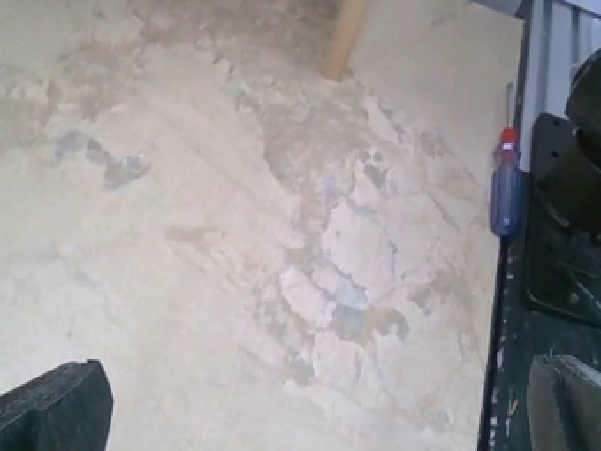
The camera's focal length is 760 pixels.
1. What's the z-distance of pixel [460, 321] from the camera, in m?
0.461
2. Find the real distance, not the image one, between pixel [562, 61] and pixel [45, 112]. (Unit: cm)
44.4
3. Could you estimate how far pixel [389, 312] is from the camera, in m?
0.453
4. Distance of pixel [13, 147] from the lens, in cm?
46.9
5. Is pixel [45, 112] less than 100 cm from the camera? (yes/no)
Yes
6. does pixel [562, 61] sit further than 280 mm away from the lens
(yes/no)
Yes
